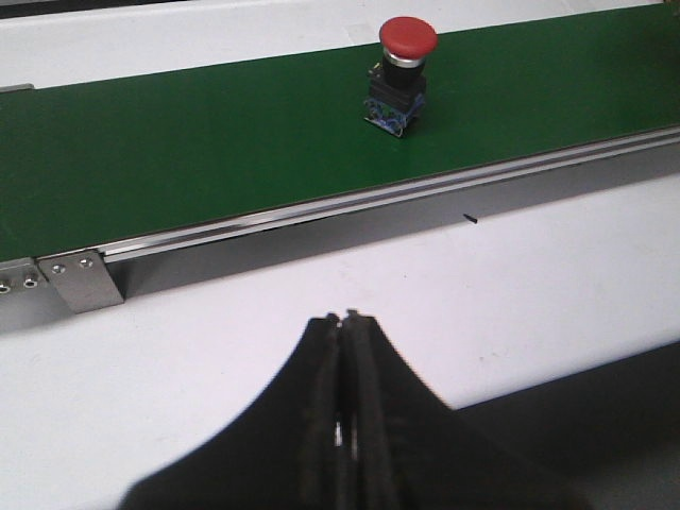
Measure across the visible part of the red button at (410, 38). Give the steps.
True size ≈ 3.6 cm
Endpoints: (380, 38), (437, 38)
Apparent size = 437 - 380 = 57 px
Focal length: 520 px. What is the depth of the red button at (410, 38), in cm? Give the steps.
Depth = focal length * true size / apparent size = 520 * 3.6 / 57 = 32.8 cm
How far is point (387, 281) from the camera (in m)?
0.40
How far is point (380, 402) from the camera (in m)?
0.08
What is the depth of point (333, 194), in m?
0.35
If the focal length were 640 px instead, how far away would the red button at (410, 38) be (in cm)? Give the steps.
Depth = focal length * true size / apparent size = 640 * 3.6 / 57 = 40.4 cm
